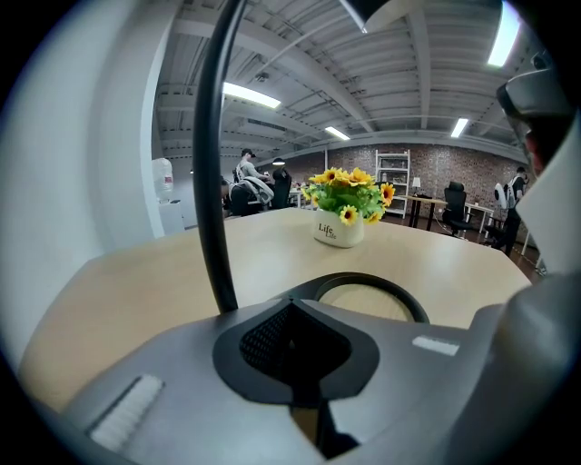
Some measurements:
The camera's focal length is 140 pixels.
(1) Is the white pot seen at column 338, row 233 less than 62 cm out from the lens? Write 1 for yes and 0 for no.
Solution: 1
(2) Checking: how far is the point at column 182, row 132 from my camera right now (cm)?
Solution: 279.5 cm.
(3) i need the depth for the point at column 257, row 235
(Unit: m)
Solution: 0.373 m.
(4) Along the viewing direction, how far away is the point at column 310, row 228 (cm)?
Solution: 41.7 cm.
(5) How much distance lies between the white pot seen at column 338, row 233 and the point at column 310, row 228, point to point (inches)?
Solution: 5.8 in.
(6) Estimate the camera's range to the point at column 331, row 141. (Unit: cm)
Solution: 428.1 cm.
